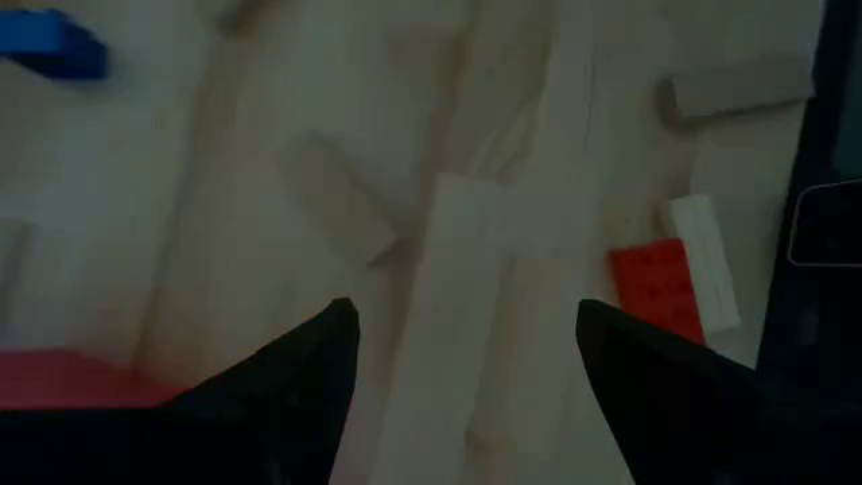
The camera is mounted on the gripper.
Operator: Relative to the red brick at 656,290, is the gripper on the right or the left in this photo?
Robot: left
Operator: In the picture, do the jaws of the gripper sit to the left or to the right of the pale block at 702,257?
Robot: left
